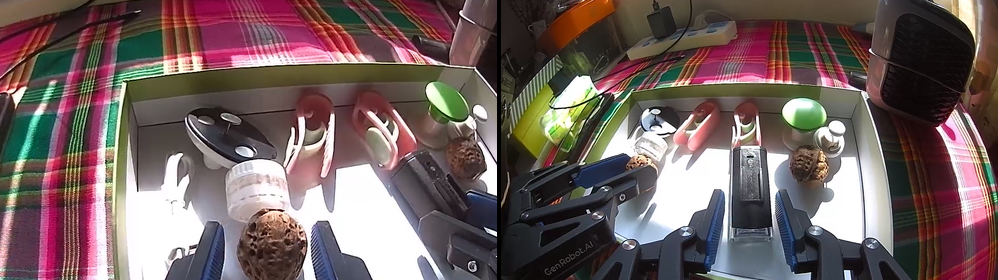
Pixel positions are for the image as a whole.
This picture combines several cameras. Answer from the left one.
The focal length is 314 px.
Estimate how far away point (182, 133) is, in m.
0.17
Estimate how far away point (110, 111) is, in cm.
17.6
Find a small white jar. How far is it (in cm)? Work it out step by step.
Location: (257, 183)
Edge pixels: (226, 196), (287, 185)
Span in the image = √((287 − 226)² + (196 − 185)²) = 62 px
Actual span ≈ 2.7 cm
Distance = focal length × actual span / span in the image = 314 × 2.7 / 62 = 13.7 cm
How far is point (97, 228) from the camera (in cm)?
13.2
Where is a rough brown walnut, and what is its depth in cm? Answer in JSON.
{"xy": [272, 253], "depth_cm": 11.1}
